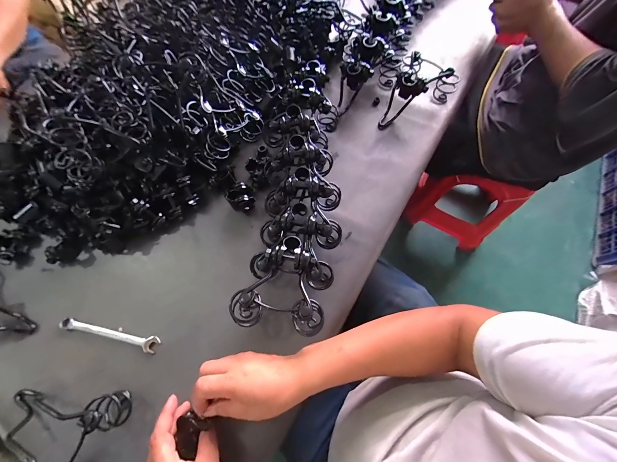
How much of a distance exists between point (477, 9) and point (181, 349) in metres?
1.050

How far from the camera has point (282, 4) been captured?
2.030ft

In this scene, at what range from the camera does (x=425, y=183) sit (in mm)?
1079

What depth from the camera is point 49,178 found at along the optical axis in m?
0.470

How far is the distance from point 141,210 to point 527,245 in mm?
1529

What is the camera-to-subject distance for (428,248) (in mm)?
1221

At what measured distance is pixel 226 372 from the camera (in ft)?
1.045

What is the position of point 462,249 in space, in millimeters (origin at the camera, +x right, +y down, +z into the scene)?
(718, 87, 1211)

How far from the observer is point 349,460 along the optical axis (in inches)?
12.93

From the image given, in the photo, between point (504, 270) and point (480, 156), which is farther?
point (504, 270)

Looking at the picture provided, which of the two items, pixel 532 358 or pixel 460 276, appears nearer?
pixel 532 358

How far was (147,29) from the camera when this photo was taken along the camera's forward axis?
1.603 feet

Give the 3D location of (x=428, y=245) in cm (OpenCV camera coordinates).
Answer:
(55.9, 6.8, 121.5)

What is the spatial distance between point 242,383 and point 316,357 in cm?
9.6

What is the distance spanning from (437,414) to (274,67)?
0.696 meters

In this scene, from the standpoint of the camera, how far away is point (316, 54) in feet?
2.008

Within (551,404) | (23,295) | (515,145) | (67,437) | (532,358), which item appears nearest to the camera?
(551,404)

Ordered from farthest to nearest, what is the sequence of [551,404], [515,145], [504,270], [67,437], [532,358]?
[504,270] → [515,145] → [67,437] → [532,358] → [551,404]

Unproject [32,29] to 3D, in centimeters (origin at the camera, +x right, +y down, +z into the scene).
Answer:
(-78.8, -57.6, 74.3)

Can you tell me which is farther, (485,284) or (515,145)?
(485,284)

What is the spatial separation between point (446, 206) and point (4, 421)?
1.566 m

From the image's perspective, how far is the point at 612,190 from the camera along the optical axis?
1220 millimetres

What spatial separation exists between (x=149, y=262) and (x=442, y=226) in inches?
43.68
